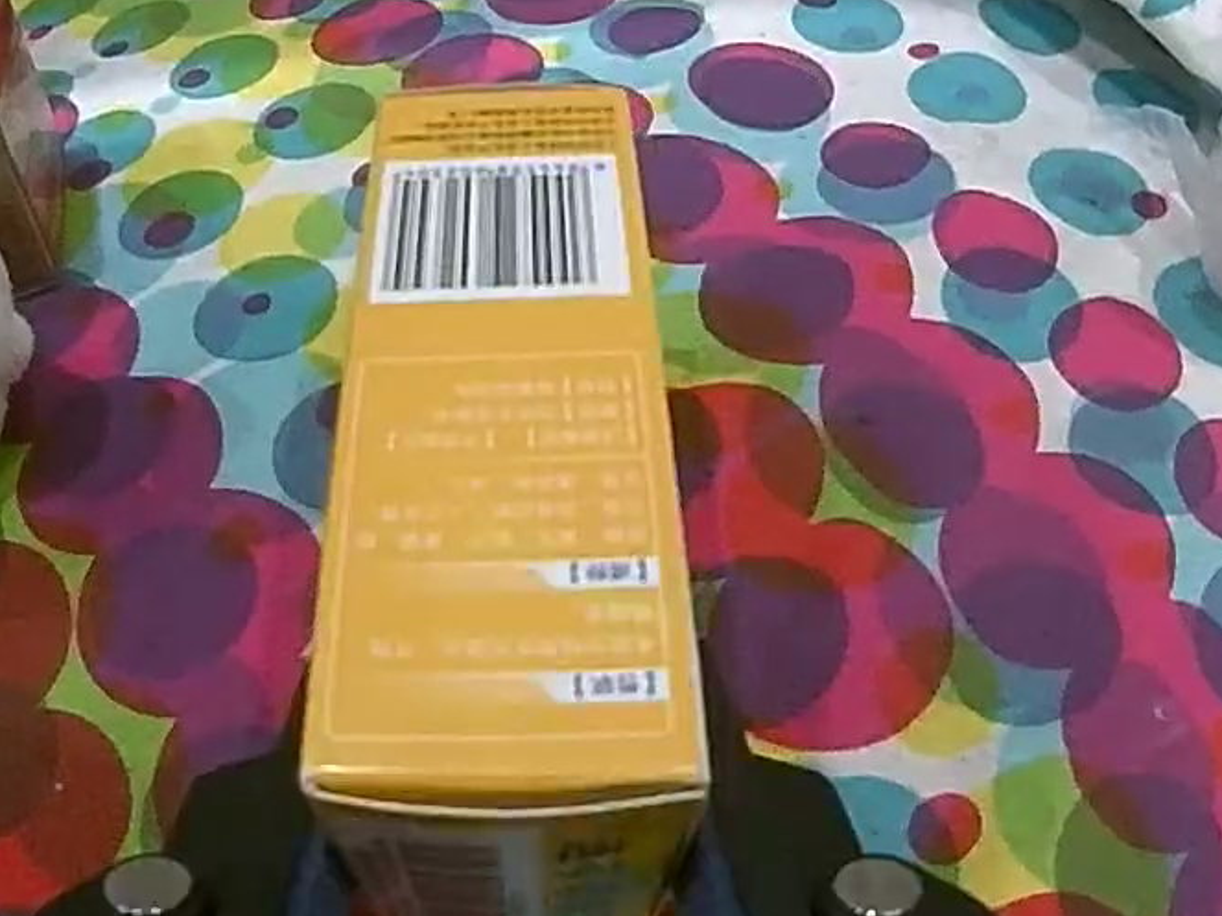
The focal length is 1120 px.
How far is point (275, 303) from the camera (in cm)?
18.4
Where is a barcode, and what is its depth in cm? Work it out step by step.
Position in the image: (500, 229)
Edges: (381, 234), (624, 223)
Size in the image = sqrt((624 - 381)**2 + (234 - 223)**2) = 243 px
Physical size ~ 2.5 cm
Depth = focal length * physical size / size in the image = 1120 * 2.5 / 243 = 11.5 cm
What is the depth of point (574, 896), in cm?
9.2
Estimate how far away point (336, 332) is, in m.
0.18
